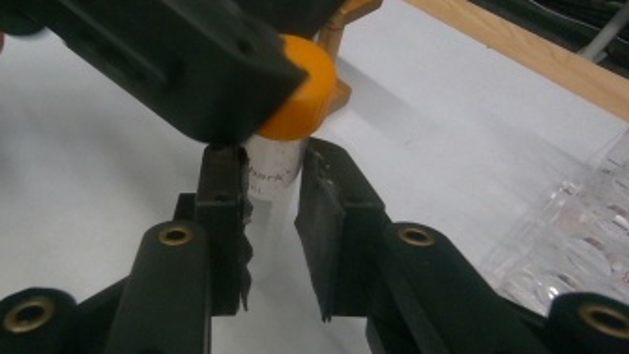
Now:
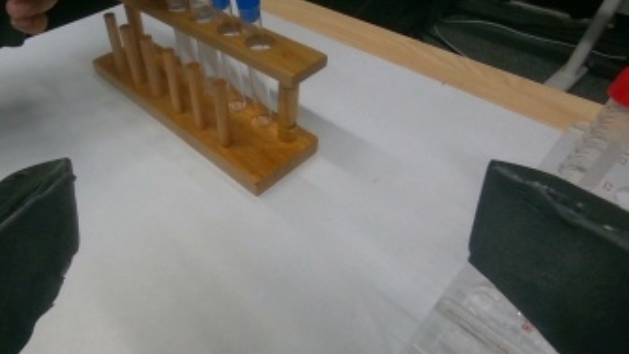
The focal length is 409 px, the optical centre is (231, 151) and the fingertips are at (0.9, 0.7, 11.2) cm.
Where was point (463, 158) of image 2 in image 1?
[505, 131]
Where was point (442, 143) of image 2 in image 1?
[484, 112]
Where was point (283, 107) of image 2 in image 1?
[324, 49]
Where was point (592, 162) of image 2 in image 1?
out of view
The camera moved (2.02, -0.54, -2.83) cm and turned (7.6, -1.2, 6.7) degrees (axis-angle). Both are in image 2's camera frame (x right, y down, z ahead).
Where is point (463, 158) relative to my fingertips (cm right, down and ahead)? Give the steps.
In image 1: (505, 131)
Lens distortion: small
Corrected for the turn = (505, 131) rotated by (-7.6, 1.2, -6.7) degrees = (516, 153)
Parallax in x = 516 - 463 = 53 px
Pixels from centre = 516 - 231 = 285 px
Depth = (focal length * move right - pixels from centre * move ahead) / parallax = (409 * 2.02 - 285 * (-2.83)) / 53 = (826.18 - (-806.55)) / 53 = 1632.73 / 53 = 30.8 cm
Right of the camera = (x - centre x) * depth / focal length = (463 - 231) * 30.8 / 409 = 17.5 cm
Down from the camera = (y - centre y) * depth / focal length = (158 - 151) * 30.8 / 409 = 0.5 cm
From the fingertips = (right, down, depth) - fingertips = (17.5, 0.5, 30.8) - (0.9, 0.7, 11.2) = (16.6, -0.2, 19.6) cm
Would closing now pinch that exact spot? no
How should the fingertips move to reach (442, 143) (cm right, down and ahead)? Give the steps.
In image 1: (484, 112)
Lens distortion: small
Corrected for the turn = (484, 112) rotated by (-7.6, 1.2, -6.7) degrees = (491, 136)
Parallax in x = 491 - 442 = 49 px
Pixels from centre = 491 - 231 = 260 px
Depth = (focal length * move right - pixels from centre * move ahead) / parallax = (409 * 2.02 - 260 * (-2.83)) / 49 = (826.18 - (-735.8)) / 49 = 1561.98 / 49 = 31.9 cm
Right of the camera: about 16.7 cm
Down from the camera: about -0.6 cm
From the fingertips = (right, down, depth) - fingertips = (16.7, -0.6, 31.9) - (0.9, 0.7, 11.2) = (15.8, -1.3, 20.7) cm
Would closing now pinch that exact spot? no
